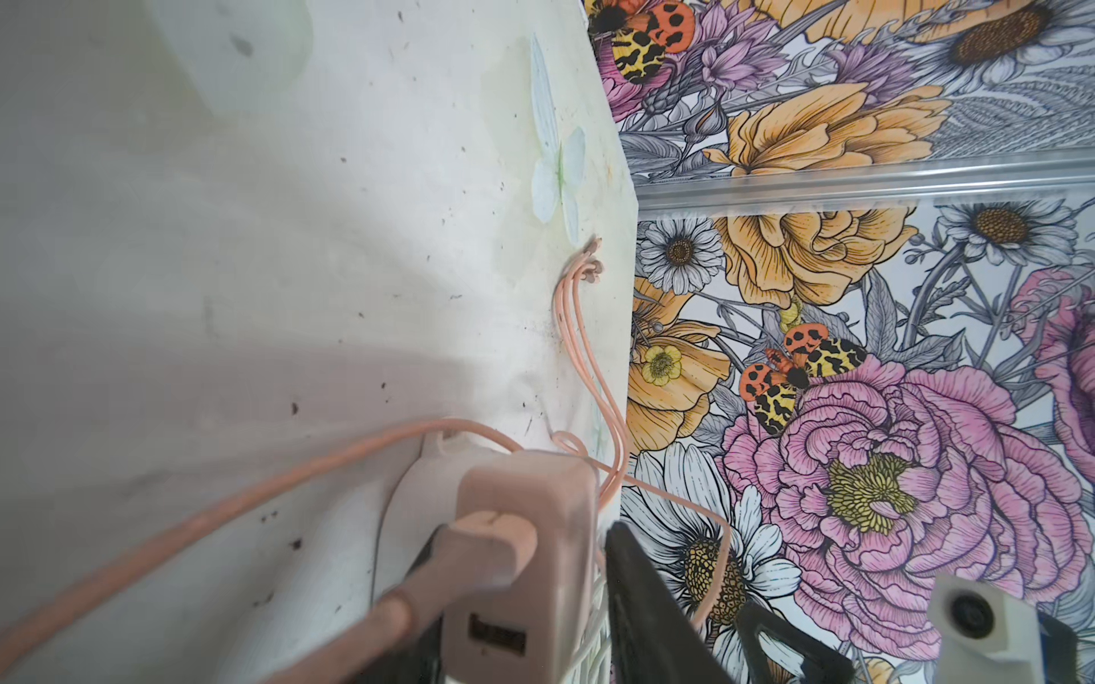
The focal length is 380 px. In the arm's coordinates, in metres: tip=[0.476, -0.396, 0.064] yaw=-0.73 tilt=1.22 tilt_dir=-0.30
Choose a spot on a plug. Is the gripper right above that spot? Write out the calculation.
Plug: at (545, 602)
Going straight down, the gripper lands at: (530, 551)
Offset right in the picture ≈ -0.012 m, after correcting for the viewing angle (in raw pixels, the point is right of the landing spot)
Offset up in the picture ≈ -0.001 m
Picture right, in the arm's axes = (cos(yaw), sin(yaw)) = (cos(-0.73), sin(-0.73)) = (0.745, -0.667)
Picture up, in the arm's axes = (-sin(yaw), cos(yaw)) = (0.667, 0.745)
Move = offset right × picture right + offset up × picture up = -0.012 × (0.745, -0.667) + (-0.001) × (0.667, 0.745) = (-0.010, 0.007) m
Goal = tip + move = (0.476, -0.396) + (-0.010, 0.007) = (0.466, -0.389) m
Distance to move = √((-0.010)² + 0.007²) = 0.012 m
Lined up (within 0.02 m)? 0.012 < 0.02, so yes
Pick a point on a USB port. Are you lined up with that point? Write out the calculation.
USB port: at (503, 642)
Going straight down, the gripper lands at: (530, 551)
Offset right in the picture ≈ -0.015 m
Offset up in the picture ≈ -0.010 m
Picture right, in the arm's axes = (cos(yaw), sin(yaw)) = (cos(-0.73), sin(-0.73)) = (0.745, -0.667)
Picture up, in the arm's axes = (-sin(yaw), cos(yaw)) = (0.667, 0.745)
Move = offset right × picture right + offset up × picture up = -0.015 × (0.745, -0.667) + (-0.010) × (0.667, 0.745) = (-0.018, 0.003) m
Goal = tip + move = (0.476, -0.396) + (-0.018, 0.003) = (0.458, -0.393) m
Distance to move = √((-0.018)² + 0.003²) = 0.018 m
Lined up (within 0.02 m)? 0.018 < 0.02, so yes
